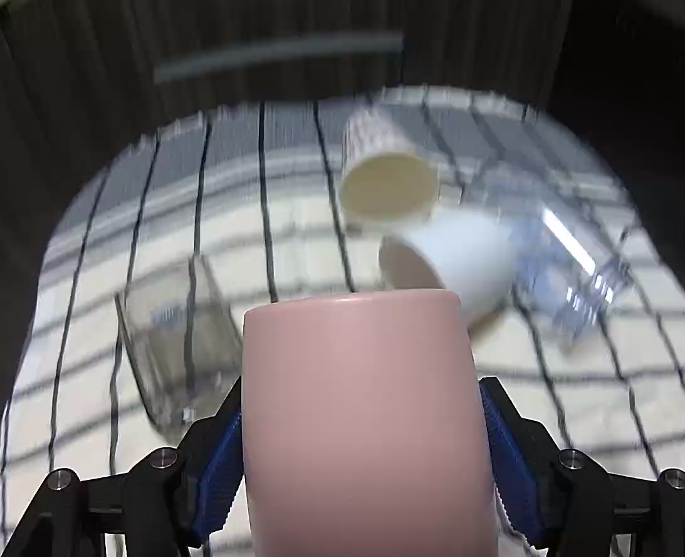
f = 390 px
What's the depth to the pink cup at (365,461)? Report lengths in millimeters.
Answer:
~73mm
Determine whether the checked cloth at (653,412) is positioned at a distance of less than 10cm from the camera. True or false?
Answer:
false
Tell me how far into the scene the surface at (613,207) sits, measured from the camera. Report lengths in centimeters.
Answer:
~31.3cm
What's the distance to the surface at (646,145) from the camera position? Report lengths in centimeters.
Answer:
~53.1cm
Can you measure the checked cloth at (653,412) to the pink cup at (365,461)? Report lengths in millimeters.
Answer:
~244mm
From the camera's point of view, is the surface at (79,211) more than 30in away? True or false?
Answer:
false
